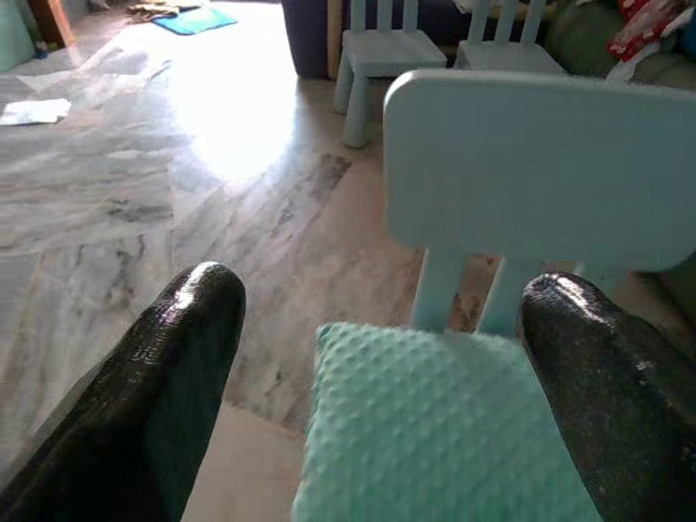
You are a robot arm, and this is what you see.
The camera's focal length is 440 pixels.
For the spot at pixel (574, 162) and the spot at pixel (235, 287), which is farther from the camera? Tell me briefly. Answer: That's the spot at pixel (574, 162).
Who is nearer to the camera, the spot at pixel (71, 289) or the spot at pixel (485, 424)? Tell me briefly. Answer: Looks like the spot at pixel (485, 424).
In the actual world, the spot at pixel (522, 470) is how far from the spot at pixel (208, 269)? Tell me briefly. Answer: Looks like 0.410 m.
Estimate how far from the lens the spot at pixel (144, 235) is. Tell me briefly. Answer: Estimated at 1.124 m.
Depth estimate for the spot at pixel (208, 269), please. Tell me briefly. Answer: Maybe 0.098 m.
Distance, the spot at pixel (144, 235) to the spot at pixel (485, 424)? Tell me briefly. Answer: I'd say 0.982 m.
